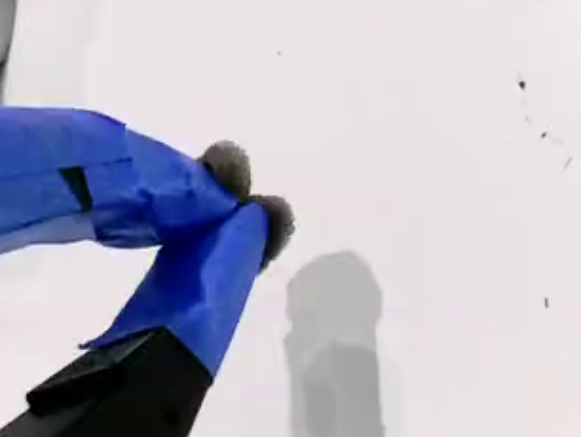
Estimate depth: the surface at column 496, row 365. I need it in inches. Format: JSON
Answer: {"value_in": 5.3}
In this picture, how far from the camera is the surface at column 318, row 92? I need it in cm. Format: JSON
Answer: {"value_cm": 17.6}
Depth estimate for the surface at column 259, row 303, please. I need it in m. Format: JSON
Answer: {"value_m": 0.173}
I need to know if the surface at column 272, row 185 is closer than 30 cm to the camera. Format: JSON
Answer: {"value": true}
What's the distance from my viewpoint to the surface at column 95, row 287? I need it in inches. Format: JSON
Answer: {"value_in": 8.2}
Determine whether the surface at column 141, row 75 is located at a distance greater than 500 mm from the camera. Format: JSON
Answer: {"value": false}
